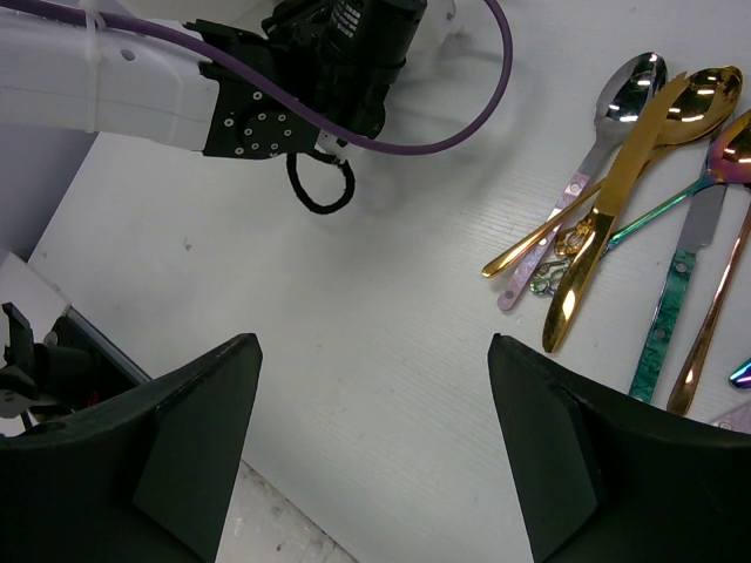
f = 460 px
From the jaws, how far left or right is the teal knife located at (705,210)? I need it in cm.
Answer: 22.0 centimeters to the right
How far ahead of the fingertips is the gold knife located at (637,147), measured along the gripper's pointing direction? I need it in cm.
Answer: approximately 19.8 centimeters
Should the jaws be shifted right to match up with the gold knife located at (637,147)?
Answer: yes
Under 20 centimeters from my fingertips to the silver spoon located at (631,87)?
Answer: no
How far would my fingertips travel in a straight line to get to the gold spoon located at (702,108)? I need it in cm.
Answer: approximately 30.1 centimeters
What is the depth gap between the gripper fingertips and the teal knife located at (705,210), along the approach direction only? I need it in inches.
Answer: approximately 6.0 inches
